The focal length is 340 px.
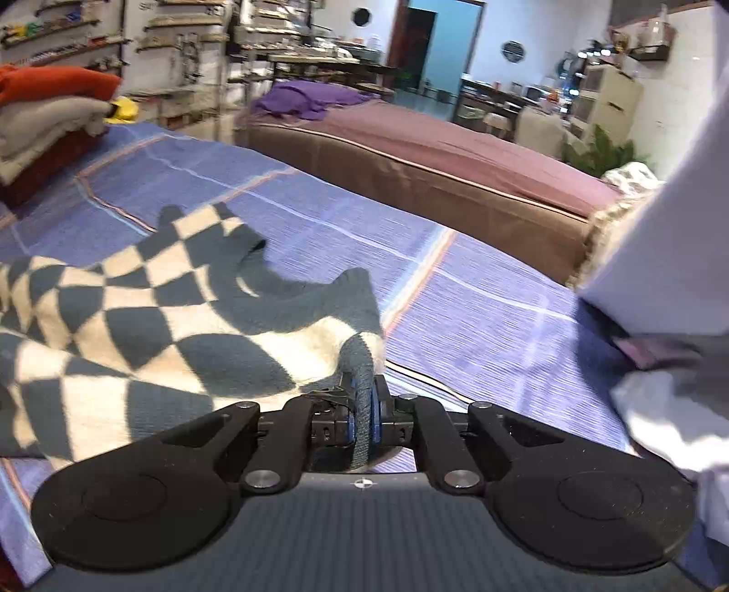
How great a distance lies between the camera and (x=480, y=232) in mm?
844

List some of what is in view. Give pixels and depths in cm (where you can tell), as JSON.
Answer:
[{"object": "purple cloth", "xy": [305, 103], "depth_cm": 91.2}, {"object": "checked sweater", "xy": [151, 328]}, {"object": "blue striped bedspread", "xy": [479, 319], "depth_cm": 34.3}]

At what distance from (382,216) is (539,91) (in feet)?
15.080

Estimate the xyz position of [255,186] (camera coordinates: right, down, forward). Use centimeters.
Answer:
(-17.0, -17.2, 47.6)

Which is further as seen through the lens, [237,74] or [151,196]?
[237,74]

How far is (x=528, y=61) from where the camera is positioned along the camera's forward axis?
134.77 inches

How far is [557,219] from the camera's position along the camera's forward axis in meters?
0.762

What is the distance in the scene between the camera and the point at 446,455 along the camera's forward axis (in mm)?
64

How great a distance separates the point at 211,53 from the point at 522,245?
142.90 inches

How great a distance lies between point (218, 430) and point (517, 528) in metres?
0.069

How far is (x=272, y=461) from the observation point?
0.202ft

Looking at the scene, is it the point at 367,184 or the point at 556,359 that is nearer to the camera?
the point at 556,359

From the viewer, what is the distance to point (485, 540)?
1.60 inches

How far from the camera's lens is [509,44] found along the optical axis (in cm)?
339.8

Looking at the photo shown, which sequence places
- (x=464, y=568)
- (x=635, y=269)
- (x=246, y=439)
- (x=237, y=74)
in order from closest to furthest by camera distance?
(x=464, y=568)
(x=246, y=439)
(x=635, y=269)
(x=237, y=74)

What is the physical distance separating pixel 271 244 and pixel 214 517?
35.9cm

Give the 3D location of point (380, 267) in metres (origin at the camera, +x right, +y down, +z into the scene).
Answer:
(0.013, -0.036, 0.377)

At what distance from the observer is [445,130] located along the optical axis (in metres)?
1.020
